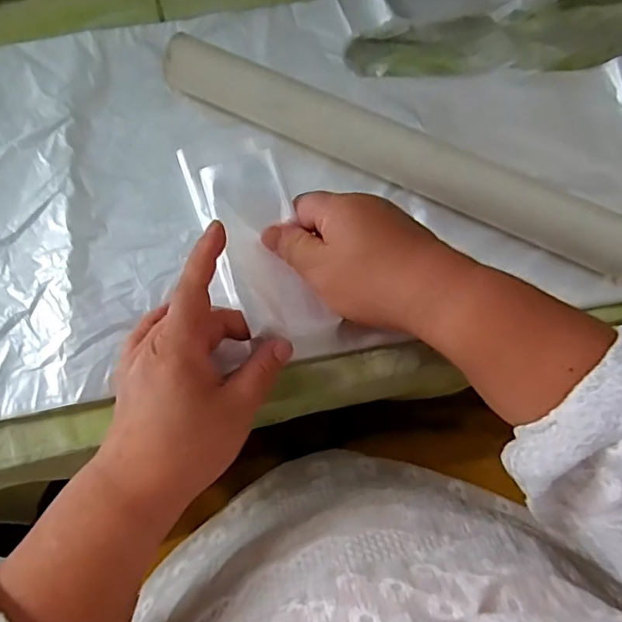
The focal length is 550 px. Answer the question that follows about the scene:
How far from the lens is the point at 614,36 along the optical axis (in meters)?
0.48

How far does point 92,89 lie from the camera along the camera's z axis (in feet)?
1.43

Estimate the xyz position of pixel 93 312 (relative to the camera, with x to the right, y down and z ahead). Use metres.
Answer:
(-0.152, 0.001, 0.377)

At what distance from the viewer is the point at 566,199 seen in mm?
385

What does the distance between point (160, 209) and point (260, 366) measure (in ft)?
0.52

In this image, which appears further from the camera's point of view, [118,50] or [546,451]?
[118,50]

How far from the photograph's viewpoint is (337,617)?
254mm

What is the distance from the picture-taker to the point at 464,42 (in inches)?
18.51

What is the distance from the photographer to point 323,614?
257 millimetres

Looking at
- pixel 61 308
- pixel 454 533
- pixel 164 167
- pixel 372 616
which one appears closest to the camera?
pixel 372 616

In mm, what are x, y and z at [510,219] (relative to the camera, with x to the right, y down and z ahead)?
(140, -65, 403)

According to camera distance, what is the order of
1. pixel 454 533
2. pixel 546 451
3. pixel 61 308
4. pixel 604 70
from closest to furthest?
pixel 546 451 < pixel 454 533 < pixel 61 308 < pixel 604 70

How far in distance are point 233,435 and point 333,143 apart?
23.2 cm

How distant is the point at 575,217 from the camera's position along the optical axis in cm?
38.5

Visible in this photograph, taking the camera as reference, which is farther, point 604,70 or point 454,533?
point 604,70

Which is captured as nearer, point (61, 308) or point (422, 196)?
point (61, 308)

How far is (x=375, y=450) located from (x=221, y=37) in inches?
15.12

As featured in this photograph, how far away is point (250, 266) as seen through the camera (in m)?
0.35

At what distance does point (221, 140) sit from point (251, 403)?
216 mm

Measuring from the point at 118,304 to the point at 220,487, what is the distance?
0.603 ft

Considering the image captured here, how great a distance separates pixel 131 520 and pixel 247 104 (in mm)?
302

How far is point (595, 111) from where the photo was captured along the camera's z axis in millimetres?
448

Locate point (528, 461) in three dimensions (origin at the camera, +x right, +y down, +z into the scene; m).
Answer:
(0.109, 0.076, 0.287)
